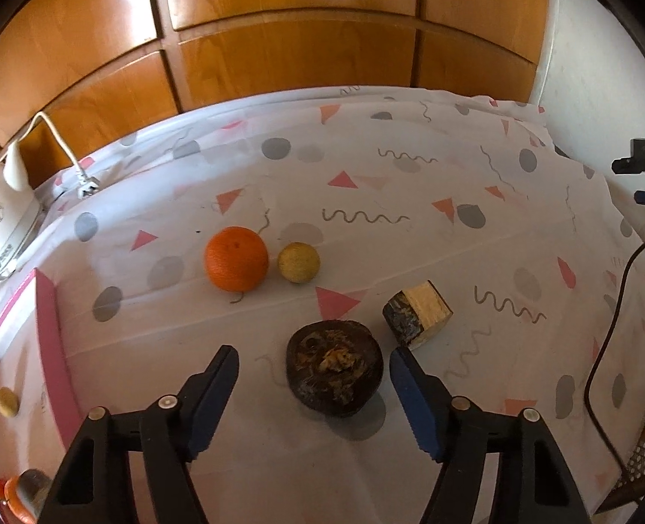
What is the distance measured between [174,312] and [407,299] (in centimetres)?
13.8

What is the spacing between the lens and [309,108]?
0.258 m

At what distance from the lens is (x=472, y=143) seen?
25.2cm

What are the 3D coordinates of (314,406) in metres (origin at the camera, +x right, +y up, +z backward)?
(-0.003, -0.066, -0.108)

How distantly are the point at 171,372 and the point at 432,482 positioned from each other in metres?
0.152

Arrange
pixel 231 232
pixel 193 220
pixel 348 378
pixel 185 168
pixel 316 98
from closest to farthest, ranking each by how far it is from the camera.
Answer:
pixel 348 378
pixel 231 232
pixel 193 220
pixel 185 168
pixel 316 98

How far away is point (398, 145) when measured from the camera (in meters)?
0.271

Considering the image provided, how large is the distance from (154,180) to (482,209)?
0.319 meters

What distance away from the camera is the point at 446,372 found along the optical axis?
4.93 inches

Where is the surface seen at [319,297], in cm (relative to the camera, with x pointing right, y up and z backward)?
(-0.2, -2.1, -15.6)

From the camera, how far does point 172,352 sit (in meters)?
0.129

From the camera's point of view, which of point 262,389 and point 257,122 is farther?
point 257,122

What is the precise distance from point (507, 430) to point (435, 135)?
30.8cm

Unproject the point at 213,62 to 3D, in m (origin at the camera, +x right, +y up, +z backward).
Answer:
(-0.148, 0.284, -0.268)

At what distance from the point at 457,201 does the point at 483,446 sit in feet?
0.704

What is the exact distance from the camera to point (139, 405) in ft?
0.349

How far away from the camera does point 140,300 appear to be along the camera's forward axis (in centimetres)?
15.0

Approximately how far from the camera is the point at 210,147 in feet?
0.781

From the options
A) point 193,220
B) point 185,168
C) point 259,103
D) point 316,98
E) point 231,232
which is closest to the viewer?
point 231,232

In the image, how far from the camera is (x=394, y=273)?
168 mm

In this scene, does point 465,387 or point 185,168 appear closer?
point 465,387

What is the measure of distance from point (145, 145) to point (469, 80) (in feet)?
1.916

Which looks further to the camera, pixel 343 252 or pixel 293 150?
pixel 293 150
